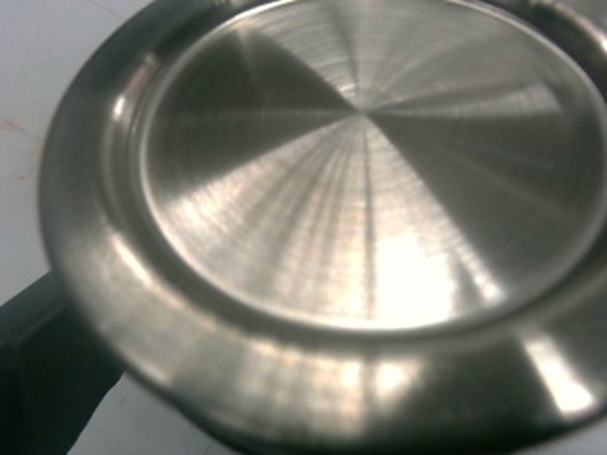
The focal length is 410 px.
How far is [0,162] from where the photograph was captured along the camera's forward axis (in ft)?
0.648

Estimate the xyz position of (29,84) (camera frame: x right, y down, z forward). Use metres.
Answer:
(-0.152, -0.079, 0.227)

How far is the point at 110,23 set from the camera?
0.253 metres

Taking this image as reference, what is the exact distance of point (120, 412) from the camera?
13.3 cm

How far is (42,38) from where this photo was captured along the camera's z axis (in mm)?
249

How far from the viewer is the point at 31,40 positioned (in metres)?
0.249

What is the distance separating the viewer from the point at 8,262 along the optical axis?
0.168 metres

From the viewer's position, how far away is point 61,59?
0.236 metres

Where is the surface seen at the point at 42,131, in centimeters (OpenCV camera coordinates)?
(-13.1, -4.8, 20.6)

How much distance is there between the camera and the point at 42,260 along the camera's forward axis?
167 millimetres

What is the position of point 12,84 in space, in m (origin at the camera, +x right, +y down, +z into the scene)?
(-0.162, -0.080, 0.228)

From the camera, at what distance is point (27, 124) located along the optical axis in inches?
8.26
